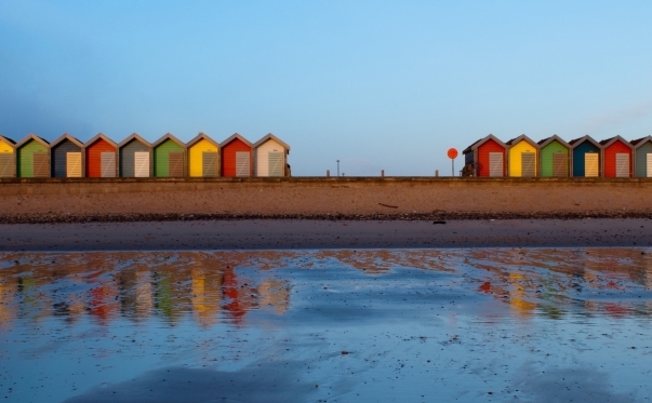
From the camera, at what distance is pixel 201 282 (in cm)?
1534

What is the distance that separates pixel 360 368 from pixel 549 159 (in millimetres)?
44617

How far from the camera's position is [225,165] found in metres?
48.8

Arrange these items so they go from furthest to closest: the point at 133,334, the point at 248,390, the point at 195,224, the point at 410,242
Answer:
the point at 195,224 → the point at 410,242 → the point at 133,334 → the point at 248,390

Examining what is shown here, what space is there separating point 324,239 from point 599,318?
15717 mm

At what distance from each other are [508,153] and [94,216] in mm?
26412

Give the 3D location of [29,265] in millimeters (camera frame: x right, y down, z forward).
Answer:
(-7106, 1563, 19354)

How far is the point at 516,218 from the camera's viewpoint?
109 ft

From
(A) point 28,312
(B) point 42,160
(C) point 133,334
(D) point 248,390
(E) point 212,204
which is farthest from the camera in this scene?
(B) point 42,160

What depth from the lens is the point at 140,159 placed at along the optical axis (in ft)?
160

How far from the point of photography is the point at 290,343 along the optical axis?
29.9ft

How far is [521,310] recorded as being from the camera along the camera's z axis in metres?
11.1

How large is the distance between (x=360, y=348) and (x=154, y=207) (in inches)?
1223

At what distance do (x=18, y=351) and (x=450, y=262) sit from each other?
11.7m

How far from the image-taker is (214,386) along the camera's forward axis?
23.4 ft

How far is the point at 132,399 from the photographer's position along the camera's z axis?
6.76 m

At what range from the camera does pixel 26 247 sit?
965 inches

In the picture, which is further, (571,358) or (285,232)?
(285,232)

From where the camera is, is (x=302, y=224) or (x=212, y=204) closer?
(x=302, y=224)

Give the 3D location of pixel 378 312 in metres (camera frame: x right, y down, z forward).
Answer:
(0.78, 1.64, 11.25)

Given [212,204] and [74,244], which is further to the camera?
[212,204]

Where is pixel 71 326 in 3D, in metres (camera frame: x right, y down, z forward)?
(-3.33, 1.66, 10.47)

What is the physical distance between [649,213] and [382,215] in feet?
42.1
